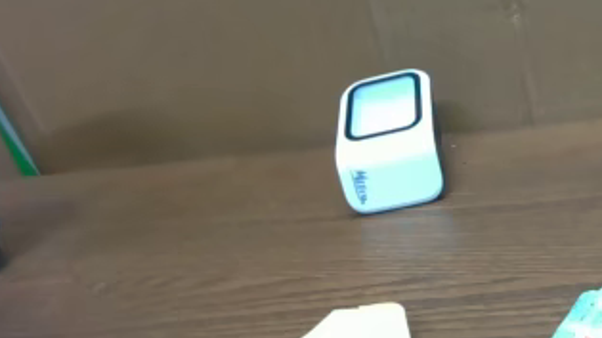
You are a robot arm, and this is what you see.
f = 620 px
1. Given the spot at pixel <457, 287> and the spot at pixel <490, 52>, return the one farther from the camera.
It would be the spot at pixel <490, 52>.
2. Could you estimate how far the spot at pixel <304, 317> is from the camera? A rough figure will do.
Roughly 448 millimeters from the viewpoint.
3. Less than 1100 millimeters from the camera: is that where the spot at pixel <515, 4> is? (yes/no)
yes
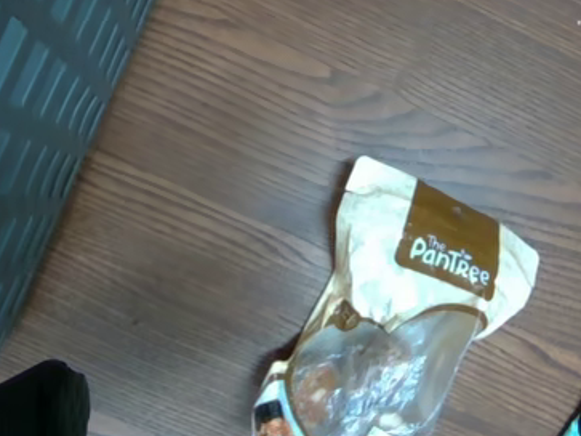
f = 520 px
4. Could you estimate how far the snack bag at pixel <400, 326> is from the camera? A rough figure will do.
Roughly 337 millimeters from the viewpoint.
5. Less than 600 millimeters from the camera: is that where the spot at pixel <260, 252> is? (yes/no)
yes
